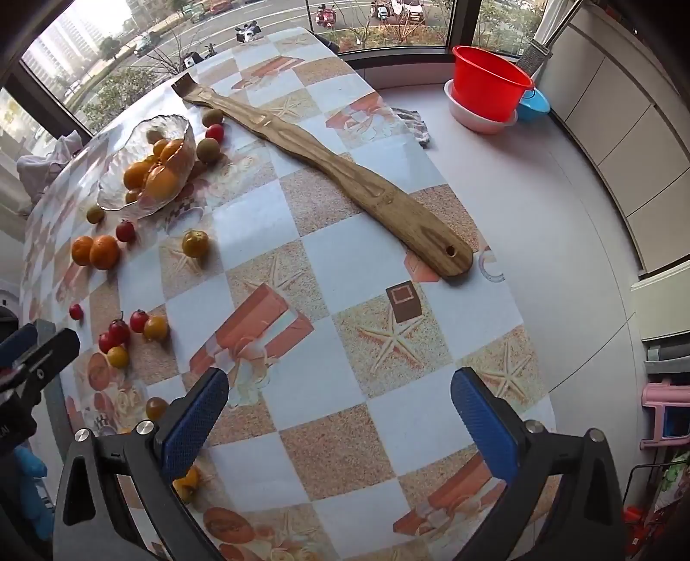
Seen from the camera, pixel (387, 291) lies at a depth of seven inches.
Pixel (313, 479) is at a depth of six inches.
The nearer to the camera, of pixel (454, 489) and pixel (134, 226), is pixel (454, 489).
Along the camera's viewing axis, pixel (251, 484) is six inches out.
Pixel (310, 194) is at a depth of eight inches.
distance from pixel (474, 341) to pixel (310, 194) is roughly seven inches
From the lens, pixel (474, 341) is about seven inches away.
